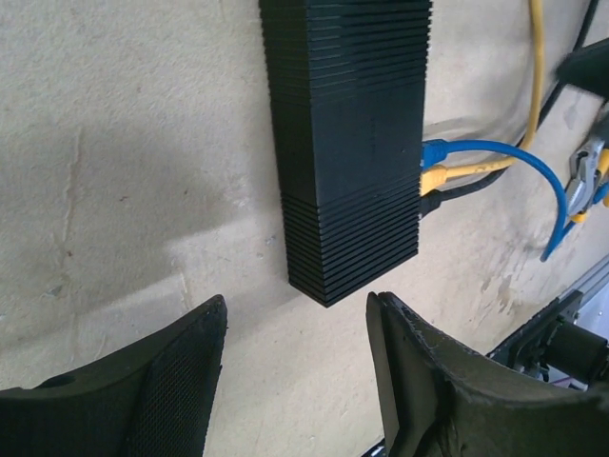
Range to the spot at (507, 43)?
I'd estimate 9.9 inches.
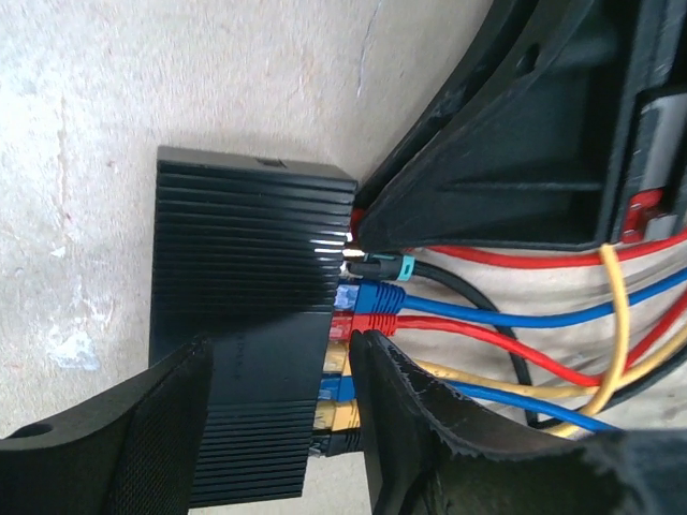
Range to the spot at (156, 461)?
I'd estimate 3.4 inches.
